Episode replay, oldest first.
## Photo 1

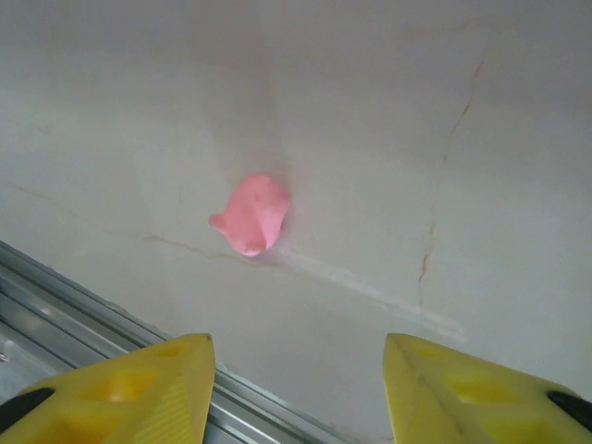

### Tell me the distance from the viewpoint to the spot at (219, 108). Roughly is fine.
8in.

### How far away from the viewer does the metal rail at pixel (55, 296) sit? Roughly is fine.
11in.

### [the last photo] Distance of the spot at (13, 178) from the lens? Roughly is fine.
11in.

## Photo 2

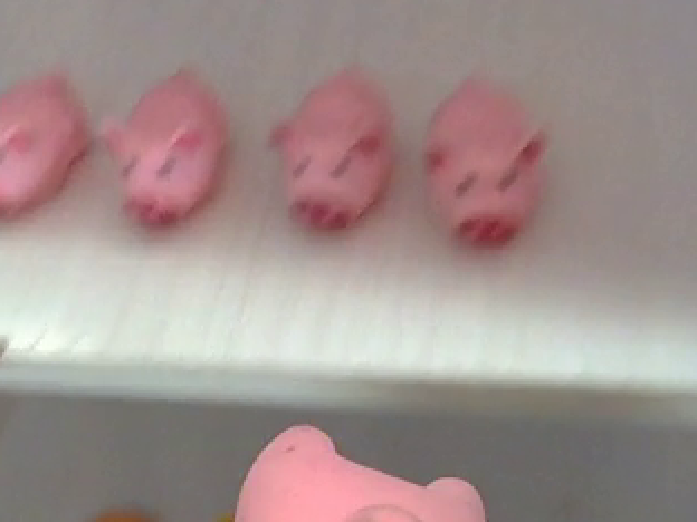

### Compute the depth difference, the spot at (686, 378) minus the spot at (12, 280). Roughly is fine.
-2in.

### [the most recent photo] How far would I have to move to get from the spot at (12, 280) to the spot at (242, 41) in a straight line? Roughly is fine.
5in.

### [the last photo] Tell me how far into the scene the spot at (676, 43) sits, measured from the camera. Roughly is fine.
12in.

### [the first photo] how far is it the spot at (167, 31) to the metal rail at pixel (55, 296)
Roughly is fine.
9in.

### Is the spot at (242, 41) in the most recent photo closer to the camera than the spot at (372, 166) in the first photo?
No.

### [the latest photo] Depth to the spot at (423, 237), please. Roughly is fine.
10in.

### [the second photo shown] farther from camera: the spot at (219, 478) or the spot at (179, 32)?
The spot at (219, 478).

